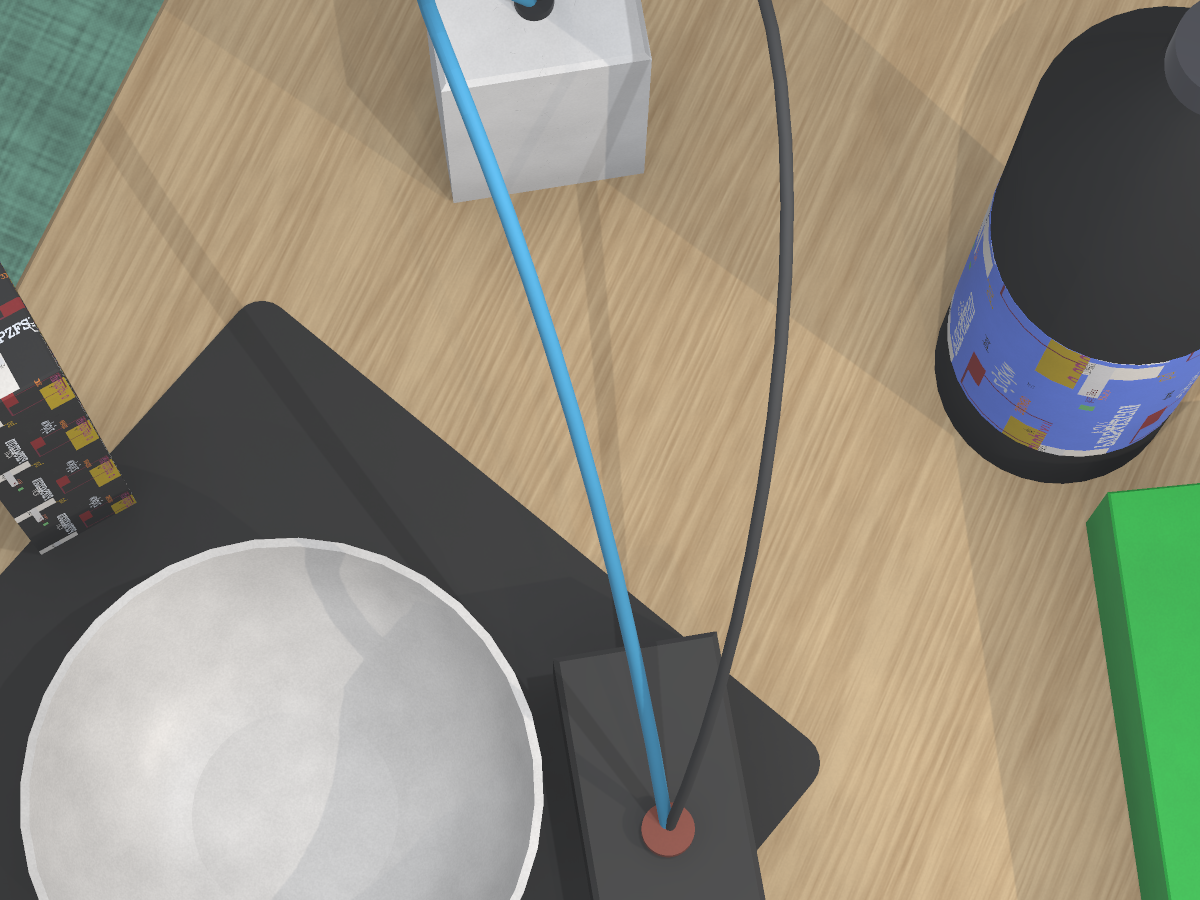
Where along the depth axis is point (150, 802), counting from the camera? (Unit: cm) Return JSON. Answer: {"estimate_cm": 107.9}
Where along the depth axis is point (576, 2), counting from the camera? (Unit: cm) Return JSON. Answer: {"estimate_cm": 103.9}
Where along the depth axis is point (440, 89), counting from the camera? (Unit: cm) Return JSON. Answer: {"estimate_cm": 103.6}
Where along the depth axis is point (962, 364), counting from the camera? (Unit: cm) Return JSON. Answer: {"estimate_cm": 107.1}
Where along the depth axis is point (26, 345), counting from the camera? (Unit: cm) Return JSON. Answer: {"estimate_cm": 94.7}
